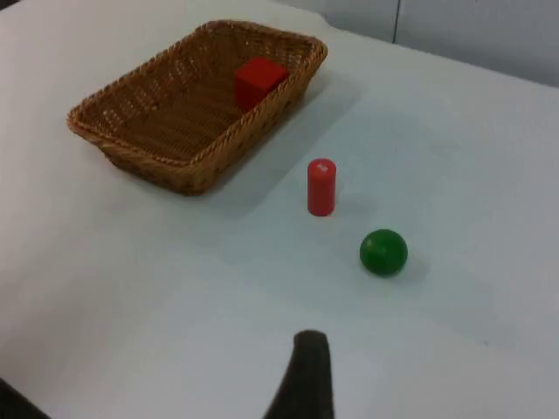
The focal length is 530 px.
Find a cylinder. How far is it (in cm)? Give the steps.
Location: (320, 186)
Edge pixels: (307, 187), (335, 187)
Size in pixels = 335 − 307 = 28 px
True size ≈ 2.8 cm
Distance = focal length × true size ÷ size in pixels = 530 × 2.8 ÷ 28 = 53.0 cm
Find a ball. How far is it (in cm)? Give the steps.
Location: (383, 251)
Edge pixels: (362, 242), (406, 262)
Size in pixels = √((406 − 362)² + (262 − 242)²) = 48 px
True size ≈ 4.3 cm
Distance = focal length × true size ÷ size in pixels = 530 × 4.3 ÷ 48 = 47.5 cm
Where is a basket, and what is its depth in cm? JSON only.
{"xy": [131, 154], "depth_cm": 54.7}
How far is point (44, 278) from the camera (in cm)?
52.2
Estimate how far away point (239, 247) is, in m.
0.538
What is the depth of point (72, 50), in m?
0.827
